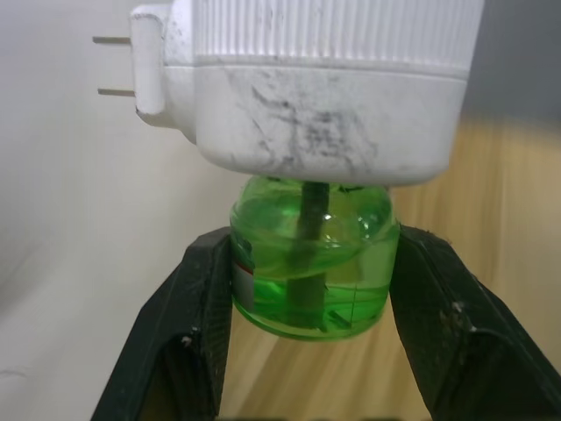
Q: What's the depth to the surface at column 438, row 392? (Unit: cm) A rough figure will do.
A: 7 cm.
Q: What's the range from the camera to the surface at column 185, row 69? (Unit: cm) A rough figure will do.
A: 6 cm.
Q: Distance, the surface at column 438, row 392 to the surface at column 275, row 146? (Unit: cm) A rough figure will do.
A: 6 cm.
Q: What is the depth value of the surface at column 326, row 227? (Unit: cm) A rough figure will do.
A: 7 cm.
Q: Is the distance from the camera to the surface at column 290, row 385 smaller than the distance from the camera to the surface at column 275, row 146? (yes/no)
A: No.
